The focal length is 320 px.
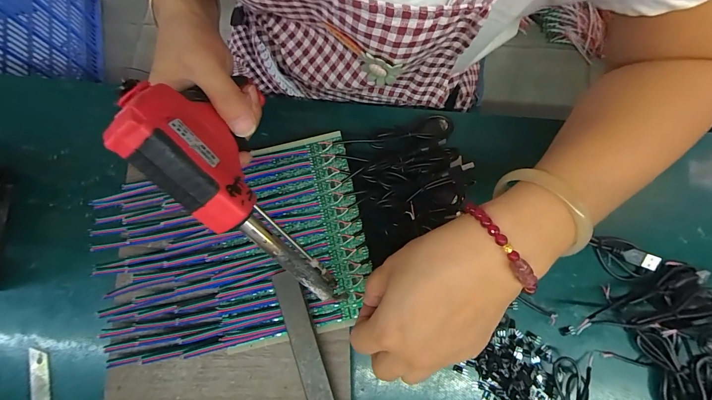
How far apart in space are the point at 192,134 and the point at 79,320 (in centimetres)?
25.4

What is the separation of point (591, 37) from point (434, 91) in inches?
42.18

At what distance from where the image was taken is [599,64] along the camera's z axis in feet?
3.450

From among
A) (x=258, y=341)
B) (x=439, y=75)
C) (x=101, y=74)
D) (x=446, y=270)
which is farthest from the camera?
(x=101, y=74)

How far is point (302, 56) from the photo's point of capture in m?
0.299

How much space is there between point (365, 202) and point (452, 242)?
0.365ft

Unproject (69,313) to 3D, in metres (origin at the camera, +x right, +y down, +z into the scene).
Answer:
(-0.275, 0.108, 0.309)

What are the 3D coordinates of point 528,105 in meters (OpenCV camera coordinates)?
(0.590, -0.324, 1.105)

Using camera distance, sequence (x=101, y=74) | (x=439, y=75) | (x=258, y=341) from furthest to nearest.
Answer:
(x=101, y=74) → (x=439, y=75) → (x=258, y=341)

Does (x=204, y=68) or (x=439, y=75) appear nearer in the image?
(x=204, y=68)

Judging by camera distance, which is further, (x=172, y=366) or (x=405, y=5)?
(x=172, y=366)

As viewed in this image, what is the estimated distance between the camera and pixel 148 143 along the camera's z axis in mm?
165

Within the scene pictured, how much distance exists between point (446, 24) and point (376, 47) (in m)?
0.048

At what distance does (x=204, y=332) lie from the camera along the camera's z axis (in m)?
0.258

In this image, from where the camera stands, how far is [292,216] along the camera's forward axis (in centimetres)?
28.1

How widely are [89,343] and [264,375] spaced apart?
0.586 ft

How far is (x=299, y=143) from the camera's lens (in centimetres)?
29.2

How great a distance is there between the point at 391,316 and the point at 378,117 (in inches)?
7.98

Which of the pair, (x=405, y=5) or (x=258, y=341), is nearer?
(x=405, y=5)

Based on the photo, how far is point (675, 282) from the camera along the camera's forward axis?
0.903ft

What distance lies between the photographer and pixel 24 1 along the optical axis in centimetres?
88.8

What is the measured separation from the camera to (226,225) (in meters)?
0.193

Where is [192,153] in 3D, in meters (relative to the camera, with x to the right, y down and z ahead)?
(-0.091, -0.026, 0.178)
